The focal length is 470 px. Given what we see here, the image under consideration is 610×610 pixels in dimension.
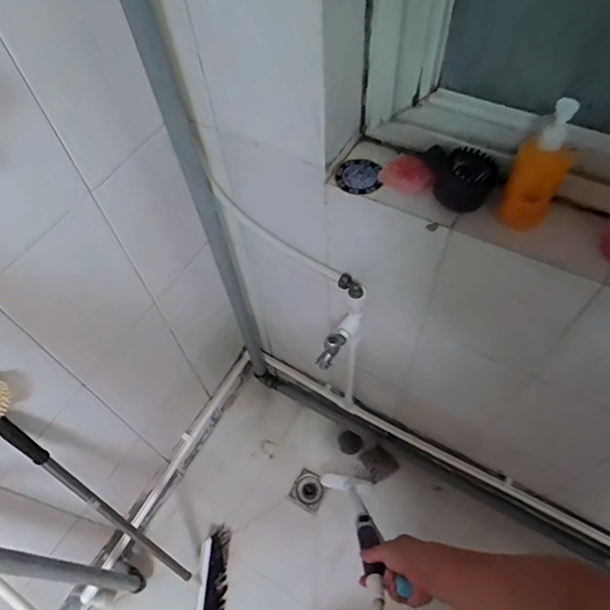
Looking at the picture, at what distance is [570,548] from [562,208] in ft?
3.310

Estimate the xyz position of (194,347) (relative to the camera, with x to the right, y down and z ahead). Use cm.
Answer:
(-26.6, 10.3, 114.7)

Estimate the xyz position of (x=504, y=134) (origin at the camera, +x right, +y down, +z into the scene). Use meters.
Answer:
(0.264, -0.225, 0.628)

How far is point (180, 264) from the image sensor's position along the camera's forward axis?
0.930 metres

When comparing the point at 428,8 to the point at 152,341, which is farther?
the point at 152,341

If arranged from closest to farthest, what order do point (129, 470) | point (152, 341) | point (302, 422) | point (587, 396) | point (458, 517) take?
point (587, 396), point (152, 341), point (129, 470), point (458, 517), point (302, 422)

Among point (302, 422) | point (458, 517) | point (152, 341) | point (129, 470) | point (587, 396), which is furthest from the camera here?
point (302, 422)

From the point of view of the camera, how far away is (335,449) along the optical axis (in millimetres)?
1489

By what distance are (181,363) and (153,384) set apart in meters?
0.089

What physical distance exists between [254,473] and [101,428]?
0.600 metres

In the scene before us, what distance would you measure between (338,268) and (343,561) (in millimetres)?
849

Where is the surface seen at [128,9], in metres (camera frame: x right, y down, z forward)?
(-0.211, -0.354, 0.569)

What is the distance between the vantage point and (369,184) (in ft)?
2.339

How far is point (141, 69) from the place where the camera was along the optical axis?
2.064 ft

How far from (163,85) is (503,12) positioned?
0.435 meters

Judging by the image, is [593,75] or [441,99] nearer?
[593,75]

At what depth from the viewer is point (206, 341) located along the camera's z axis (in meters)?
1.170

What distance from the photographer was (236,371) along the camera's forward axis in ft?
4.735

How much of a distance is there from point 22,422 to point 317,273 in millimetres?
569

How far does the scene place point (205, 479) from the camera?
1.454m

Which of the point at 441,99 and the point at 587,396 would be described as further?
the point at 587,396

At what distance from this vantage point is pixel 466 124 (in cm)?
65.2

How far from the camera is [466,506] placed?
133.9 centimetres
